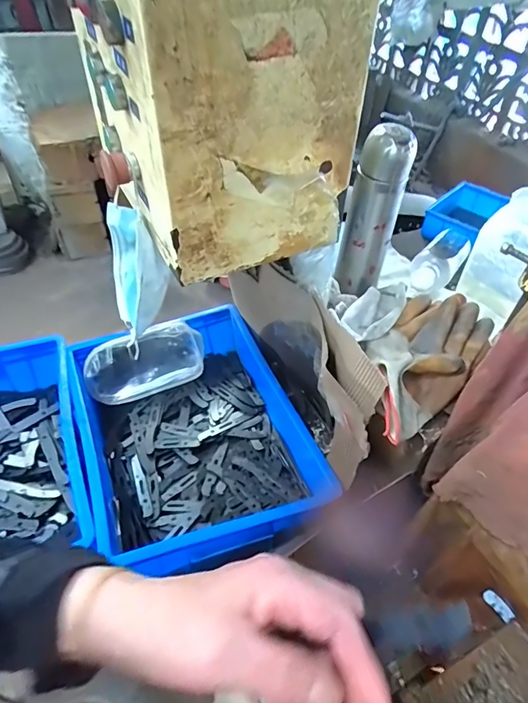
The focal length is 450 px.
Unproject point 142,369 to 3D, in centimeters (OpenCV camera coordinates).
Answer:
(-20.6, 3.1, 79.1)

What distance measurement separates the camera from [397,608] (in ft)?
2.110

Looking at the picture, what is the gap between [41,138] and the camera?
2127mm

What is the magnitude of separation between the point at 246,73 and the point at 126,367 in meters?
0.543

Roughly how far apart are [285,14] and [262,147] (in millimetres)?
100

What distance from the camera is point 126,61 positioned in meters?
0.367

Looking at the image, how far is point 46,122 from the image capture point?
2001mm

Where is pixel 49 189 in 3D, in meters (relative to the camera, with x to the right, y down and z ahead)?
(-0.850, -0.649, 1.829)

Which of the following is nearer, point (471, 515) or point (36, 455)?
point (471, 515)

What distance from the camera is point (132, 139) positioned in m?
0.442

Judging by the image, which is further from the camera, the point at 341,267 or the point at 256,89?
the point at 341,267

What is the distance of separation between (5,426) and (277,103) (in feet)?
2.174

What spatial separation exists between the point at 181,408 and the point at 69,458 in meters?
0.186

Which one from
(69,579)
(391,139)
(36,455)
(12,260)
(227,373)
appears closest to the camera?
(69,579)

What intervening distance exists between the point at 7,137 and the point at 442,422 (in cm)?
221.0

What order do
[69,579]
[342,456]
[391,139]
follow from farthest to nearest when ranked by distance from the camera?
[342,456], [391,139], [69,579]

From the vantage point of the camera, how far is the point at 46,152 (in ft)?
6.269

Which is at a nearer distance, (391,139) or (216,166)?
(216,166)

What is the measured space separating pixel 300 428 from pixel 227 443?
0.120 m

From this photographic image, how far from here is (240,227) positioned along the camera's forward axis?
0.447m

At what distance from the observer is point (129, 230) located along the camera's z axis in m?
0.541

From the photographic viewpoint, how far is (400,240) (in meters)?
0.863

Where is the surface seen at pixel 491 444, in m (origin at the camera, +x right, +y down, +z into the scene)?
(0.212, 0.086, 0.407)
